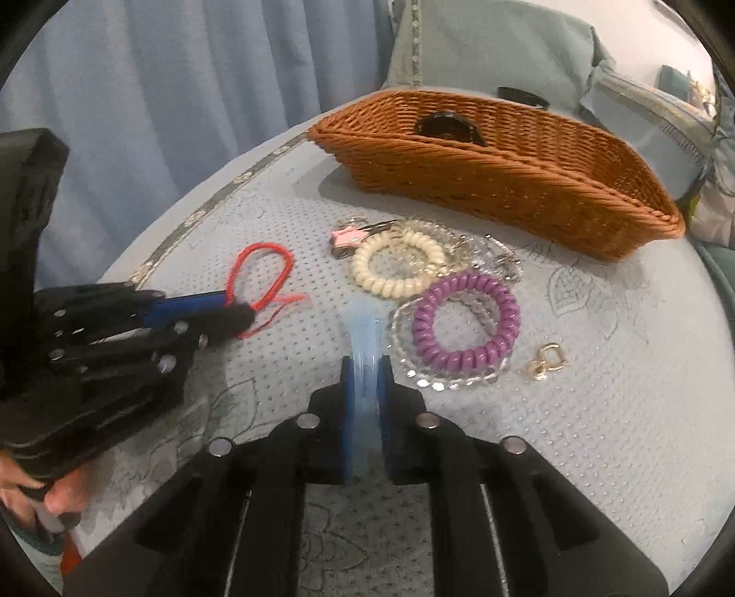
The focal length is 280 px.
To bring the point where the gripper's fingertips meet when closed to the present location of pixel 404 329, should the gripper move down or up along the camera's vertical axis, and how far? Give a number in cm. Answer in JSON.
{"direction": "up", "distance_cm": 2.1}

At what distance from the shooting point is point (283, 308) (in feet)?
0.514

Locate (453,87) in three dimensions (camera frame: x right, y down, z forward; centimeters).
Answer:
(31.7, -76.7, 78.2)

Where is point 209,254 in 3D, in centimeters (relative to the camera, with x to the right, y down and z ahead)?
(-12.7, -3.6, 20.4)

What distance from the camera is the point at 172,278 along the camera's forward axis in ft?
0.633

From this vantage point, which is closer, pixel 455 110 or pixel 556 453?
pixel 556 453

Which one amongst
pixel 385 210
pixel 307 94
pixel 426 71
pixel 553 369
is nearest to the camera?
pixel 553 369

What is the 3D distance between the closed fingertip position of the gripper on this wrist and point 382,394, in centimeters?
3.3

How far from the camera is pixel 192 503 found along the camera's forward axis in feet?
0.148

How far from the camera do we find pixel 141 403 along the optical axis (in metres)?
0.066

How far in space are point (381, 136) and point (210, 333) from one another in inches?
6.00

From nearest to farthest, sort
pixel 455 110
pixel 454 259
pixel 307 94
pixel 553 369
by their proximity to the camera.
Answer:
pixel 553 369 → pixel 454 259 → pixel 455 110 → pixel 307 94

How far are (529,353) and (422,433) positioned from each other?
0.259ft

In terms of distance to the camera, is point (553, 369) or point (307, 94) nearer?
point (553, 369)

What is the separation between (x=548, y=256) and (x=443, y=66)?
101.9cm

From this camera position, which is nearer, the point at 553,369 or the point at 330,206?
the point at 553,369

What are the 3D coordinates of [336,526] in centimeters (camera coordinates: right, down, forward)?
(-1.1, 8.9, 8.4)

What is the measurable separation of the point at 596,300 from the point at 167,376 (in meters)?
0.221

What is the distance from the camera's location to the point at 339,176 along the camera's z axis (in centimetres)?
25.8

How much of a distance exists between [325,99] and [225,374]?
0.822 m

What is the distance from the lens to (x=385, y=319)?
14.4cm

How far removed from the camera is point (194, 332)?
0.360 ft

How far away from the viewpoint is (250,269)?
7.19 inches

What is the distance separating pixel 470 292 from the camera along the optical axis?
14.7cm

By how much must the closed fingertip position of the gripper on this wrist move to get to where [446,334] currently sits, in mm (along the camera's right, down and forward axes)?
(38, -19, 5)

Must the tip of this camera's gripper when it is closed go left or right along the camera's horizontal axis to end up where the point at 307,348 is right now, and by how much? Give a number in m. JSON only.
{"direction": "left", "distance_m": 0.030}

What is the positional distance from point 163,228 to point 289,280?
0.232 metres
